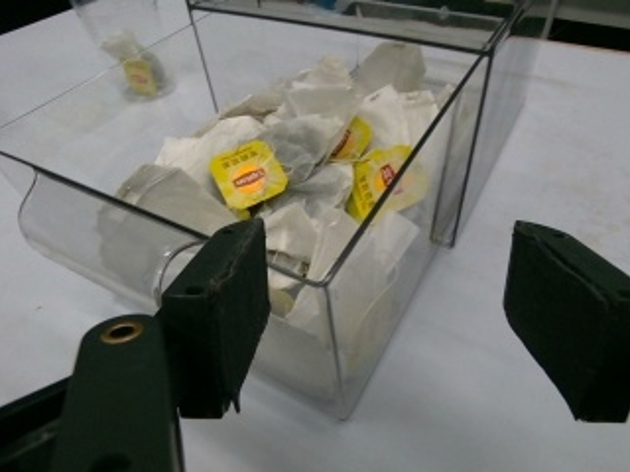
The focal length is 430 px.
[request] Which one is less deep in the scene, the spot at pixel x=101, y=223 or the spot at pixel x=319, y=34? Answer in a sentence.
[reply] That would be the spot at pixel x=101, y=223.
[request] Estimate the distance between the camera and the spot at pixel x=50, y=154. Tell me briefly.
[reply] Close to 19.5 centimetres.
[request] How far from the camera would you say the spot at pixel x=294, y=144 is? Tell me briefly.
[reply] Close to 19.0 centimetres.
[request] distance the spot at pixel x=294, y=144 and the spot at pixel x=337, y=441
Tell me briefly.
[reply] Best guess: 12.5 centimetres.
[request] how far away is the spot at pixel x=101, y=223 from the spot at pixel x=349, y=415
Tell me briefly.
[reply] Around 11.6 centimetres, point to point.
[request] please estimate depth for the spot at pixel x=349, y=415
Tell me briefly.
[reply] Close to 17.1 centimetres.
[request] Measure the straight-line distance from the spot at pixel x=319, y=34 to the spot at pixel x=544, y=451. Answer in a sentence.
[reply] I'd say 19.9 centimetres.
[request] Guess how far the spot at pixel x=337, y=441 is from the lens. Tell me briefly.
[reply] Estimated at 17.0 centimetres.
